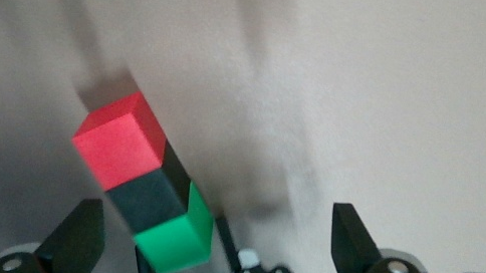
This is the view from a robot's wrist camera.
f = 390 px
Distance between end-effector fingertips and the green cube (cm)? No need to be exact.
Answer:
4 cm
